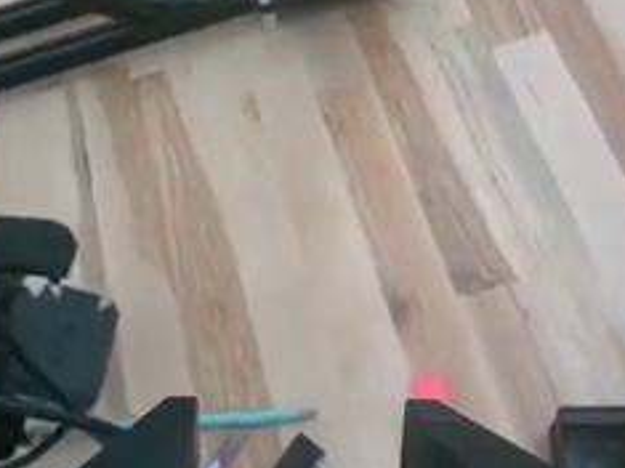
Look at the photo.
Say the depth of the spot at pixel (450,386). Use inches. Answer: roughly 20.9 in
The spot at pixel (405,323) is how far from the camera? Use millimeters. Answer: roughly 555 mm
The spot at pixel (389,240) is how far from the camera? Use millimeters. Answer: roughly 586 mm
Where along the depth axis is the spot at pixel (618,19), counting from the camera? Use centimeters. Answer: roughly 65.9 cm
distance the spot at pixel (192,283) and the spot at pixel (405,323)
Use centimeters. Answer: roughly 14.6 cm
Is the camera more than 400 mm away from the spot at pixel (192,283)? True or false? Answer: true
